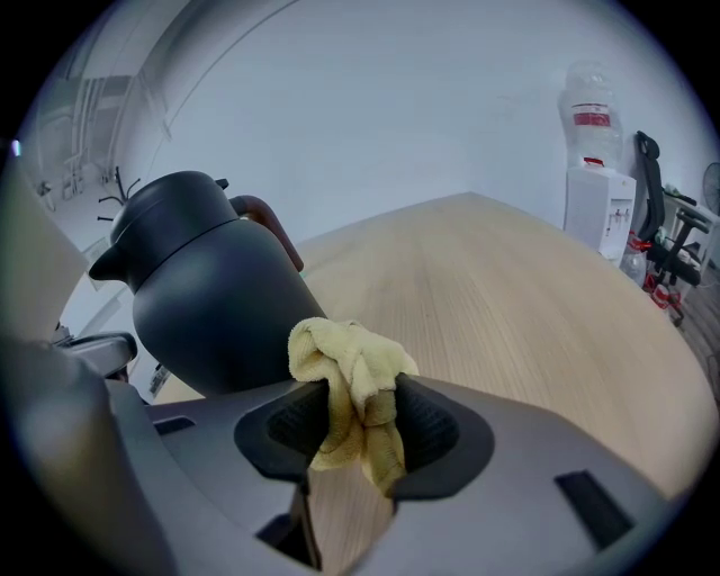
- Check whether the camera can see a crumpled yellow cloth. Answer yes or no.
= yes
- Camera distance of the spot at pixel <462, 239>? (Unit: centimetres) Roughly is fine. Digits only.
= 33
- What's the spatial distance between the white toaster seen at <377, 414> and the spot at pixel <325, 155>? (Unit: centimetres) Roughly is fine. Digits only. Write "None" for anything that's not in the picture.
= None
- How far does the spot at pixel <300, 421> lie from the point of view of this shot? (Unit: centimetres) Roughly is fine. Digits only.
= 7
